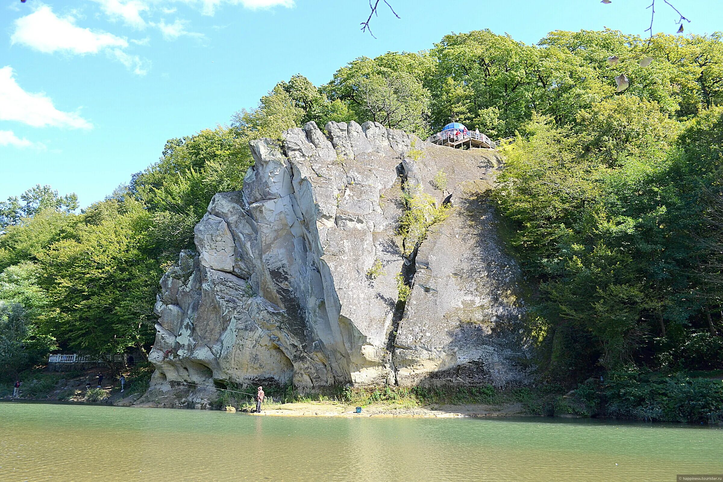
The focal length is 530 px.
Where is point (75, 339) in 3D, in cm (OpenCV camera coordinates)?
(-2007, 689, 3722)

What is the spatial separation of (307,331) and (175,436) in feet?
36.6

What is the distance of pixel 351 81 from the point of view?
41719 mm

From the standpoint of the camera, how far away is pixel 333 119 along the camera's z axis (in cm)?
3919

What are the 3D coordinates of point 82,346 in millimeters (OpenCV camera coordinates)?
(-19167, 7230, 36469)

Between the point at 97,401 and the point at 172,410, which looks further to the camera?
the point at 97,401

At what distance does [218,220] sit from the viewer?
29.6 metres

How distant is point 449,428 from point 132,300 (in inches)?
988

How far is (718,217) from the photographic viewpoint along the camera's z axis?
62.3ft

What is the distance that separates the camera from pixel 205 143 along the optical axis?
1810 inches

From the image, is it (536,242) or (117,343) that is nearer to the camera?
(536,242)

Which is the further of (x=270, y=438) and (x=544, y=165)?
(x=544, y=165)

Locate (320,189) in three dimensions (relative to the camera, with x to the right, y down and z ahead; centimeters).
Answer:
(-205, -254, 2627)

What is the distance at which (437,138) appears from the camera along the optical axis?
3612 centimetres

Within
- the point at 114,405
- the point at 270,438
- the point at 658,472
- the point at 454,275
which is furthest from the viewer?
the point at 114,405

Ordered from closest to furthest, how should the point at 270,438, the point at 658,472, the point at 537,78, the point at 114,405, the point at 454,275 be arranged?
the point at 658,472 → the point at 270,438 → the point at 454,275 → the point at 114,405 → the point at 537,78

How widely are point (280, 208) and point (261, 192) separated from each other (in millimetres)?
1598

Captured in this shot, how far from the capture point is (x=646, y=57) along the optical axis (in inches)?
153

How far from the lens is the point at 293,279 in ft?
88.6

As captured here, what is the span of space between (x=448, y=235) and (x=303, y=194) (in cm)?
759

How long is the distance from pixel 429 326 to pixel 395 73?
23.9 m

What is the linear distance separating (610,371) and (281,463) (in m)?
14.9

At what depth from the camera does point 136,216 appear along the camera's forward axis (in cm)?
4034
